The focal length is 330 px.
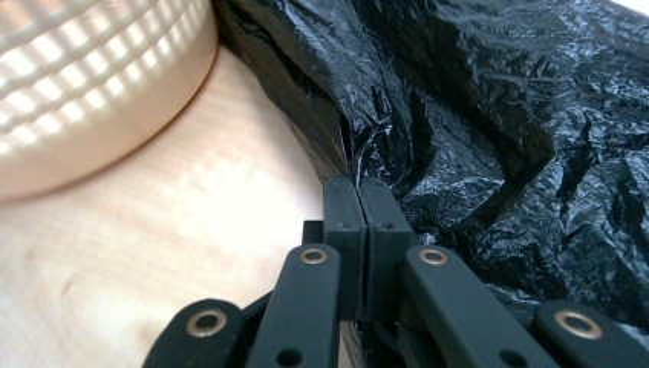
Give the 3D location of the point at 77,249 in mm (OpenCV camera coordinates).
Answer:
(-104, 28, 140)

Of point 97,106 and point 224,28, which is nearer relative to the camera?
point 97,106

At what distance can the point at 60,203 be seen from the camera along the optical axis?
6.09 inches

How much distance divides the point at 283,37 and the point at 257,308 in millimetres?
129

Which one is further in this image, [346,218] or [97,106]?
[97,106]

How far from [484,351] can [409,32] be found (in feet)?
0.511

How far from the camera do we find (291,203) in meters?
0.140

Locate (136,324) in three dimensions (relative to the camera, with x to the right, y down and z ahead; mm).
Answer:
(-68, 51, 120)

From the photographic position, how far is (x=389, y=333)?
0.079m

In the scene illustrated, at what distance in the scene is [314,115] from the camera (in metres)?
0.135

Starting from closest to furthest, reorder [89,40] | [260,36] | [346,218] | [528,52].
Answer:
[346,218]
[89,40]
[528,52]
[260,36]

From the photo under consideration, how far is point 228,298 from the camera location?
0.398 ft

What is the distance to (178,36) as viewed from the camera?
0.156 m

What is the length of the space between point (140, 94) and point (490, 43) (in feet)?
0.534

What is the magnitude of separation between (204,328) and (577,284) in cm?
9.3

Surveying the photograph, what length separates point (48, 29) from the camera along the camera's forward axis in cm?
11.1

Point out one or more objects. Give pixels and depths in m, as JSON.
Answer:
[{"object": "crinkled black plastic bag", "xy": [490, 121], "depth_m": 0.128}]

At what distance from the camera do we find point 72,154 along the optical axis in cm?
14.4
